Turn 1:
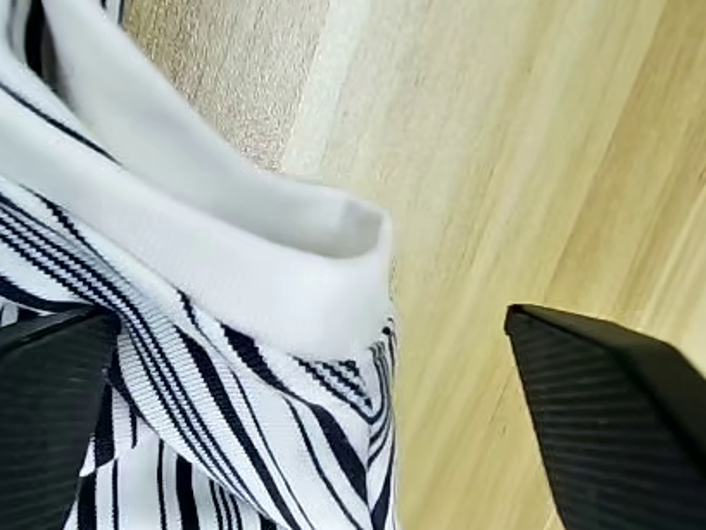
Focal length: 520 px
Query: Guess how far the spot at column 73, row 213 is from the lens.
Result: The picture puts the spot at column 73, row 213 at a depth of 8.3 centimetres.
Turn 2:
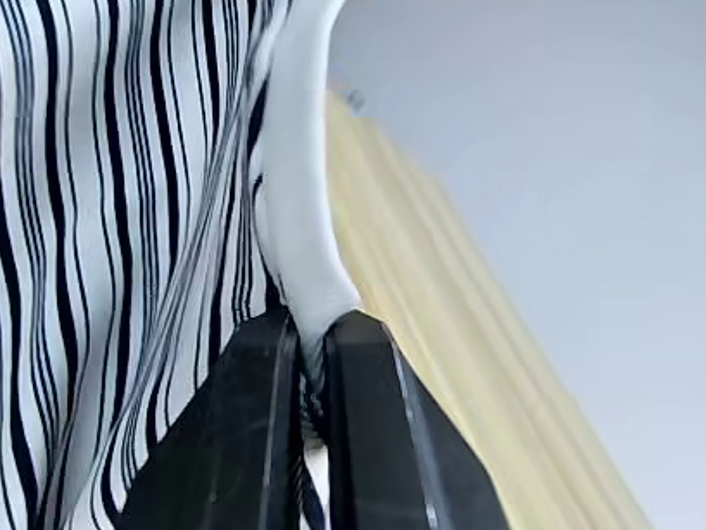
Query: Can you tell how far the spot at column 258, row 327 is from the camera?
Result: Relative to the camera, the spot at column 258, row 327 sits at a depth of 7.8 centimetres.
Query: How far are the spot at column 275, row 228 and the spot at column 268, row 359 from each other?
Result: The direct distance between the spot at column 275, row 228 and the spot at column 268, row 359 works out to 2.7 centimetres.
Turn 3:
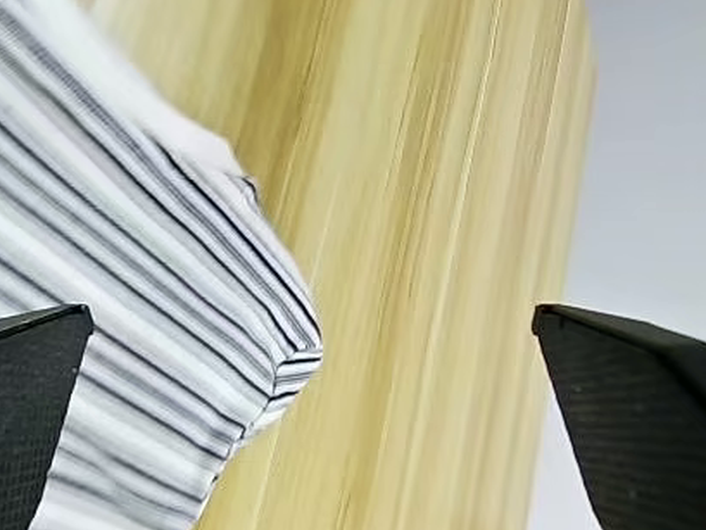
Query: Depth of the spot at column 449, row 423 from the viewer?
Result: The distance from the camera to the spot at column 449, row 423 comes out to 46.7 centimetres.
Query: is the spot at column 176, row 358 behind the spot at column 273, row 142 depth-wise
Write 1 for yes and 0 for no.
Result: 0
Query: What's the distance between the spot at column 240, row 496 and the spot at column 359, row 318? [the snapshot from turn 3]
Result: distance from the spot at column 240, row 496 to the spot at column 359, row 318 is roughly 13.2 centimetres
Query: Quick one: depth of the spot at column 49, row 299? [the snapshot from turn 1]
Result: The spot at column 49, row 299 is at a depth of 9.2 centimetres.
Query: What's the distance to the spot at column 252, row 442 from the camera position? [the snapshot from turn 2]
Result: The spot at column 252, row 442 sits 6.1 centimetres from the camera.
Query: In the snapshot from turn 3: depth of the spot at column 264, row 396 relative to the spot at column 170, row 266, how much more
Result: How much farther the spot at column 264, row 396 is than the spot at column 170, row 266 from the camera: 4.8 centimetres.
